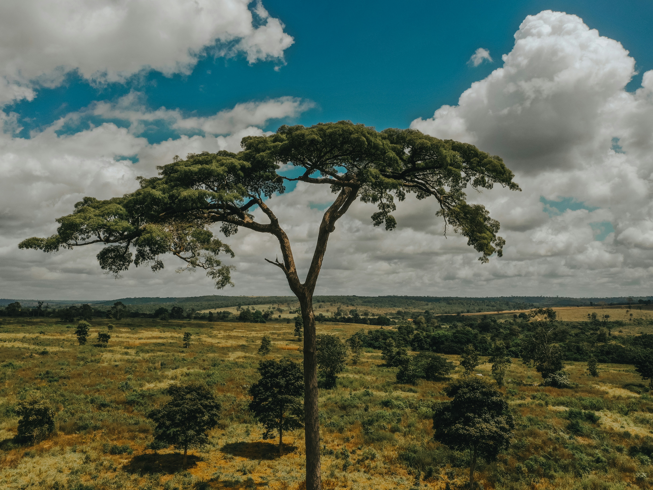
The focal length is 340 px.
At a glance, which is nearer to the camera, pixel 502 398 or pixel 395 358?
pixel 502 398

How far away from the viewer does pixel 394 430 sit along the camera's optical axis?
27900 millimetres

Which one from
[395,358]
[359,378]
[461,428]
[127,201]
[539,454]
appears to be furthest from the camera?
[395,358]

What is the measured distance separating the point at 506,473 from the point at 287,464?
1335 centimetres

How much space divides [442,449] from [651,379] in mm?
51176

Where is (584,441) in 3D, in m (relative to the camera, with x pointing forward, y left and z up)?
(26.75, -20.31, -15.42)

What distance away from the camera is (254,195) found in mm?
12114

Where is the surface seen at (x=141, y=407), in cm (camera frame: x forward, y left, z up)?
(2991, 1649, -1445)

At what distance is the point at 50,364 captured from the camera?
136 ft

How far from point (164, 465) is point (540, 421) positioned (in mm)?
30637

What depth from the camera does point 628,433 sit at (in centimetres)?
2848

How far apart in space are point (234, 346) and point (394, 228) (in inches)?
2853

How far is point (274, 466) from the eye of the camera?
2057 centimetres

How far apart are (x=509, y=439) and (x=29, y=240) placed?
76.3 ft

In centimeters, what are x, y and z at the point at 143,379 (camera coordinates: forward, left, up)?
(3928, 2136, -1568)

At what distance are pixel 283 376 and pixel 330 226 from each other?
55.9ft

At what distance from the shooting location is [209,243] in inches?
468

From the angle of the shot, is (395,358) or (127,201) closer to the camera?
(127,201)

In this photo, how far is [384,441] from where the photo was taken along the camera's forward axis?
82.2 ft

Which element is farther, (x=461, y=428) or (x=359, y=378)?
(x=359, y=378)

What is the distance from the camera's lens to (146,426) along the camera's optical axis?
85.7 feet

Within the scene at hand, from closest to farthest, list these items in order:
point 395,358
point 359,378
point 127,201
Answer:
point 127,201
point 359,378
point 395,358

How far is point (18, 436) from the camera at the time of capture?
21.6m
